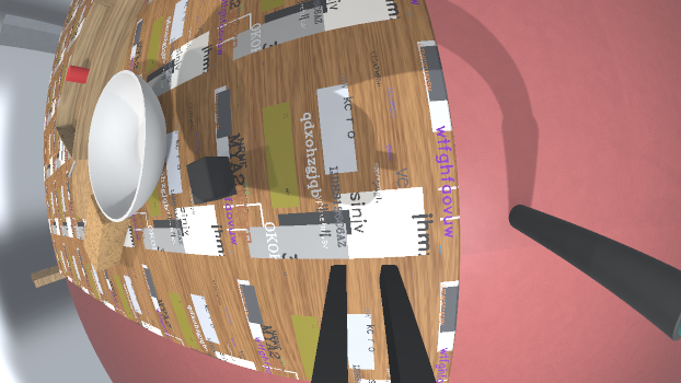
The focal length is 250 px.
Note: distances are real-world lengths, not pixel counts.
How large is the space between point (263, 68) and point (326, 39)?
5.7 cm

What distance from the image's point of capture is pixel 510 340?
79.1 cm

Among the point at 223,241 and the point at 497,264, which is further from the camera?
the point at 497,264

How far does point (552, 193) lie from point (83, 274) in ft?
4.715

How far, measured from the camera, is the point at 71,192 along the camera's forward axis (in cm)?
32.5

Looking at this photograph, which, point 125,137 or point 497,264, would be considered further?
point 497,264

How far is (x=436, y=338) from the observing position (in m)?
0.171

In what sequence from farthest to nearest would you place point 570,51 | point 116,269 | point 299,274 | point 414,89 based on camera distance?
1. point 570,51
2. point 116,269
3. point 299,274
4. point 414,89

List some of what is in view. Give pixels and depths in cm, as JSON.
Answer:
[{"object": "box", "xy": [103, 238], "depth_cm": 21.8}, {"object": "block", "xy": [210, 178], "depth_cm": 17.2}, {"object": "cylinder", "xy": [81, 76], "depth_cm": 24.4}, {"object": "bowl", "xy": [126, 146], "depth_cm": 23.1}]

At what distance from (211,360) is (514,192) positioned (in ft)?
6.111

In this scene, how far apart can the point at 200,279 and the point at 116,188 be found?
153 mm

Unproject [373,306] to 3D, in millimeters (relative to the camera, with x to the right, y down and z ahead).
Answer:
(26, 89, 181)

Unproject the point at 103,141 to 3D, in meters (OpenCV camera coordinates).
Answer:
(-0.290, -0.062, 0.211)

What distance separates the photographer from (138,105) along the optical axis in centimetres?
21.5

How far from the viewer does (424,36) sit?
0.501 feet

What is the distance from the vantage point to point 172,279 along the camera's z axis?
0.239 metres

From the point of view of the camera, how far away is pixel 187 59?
0.205 m

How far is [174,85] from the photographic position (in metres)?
0.212
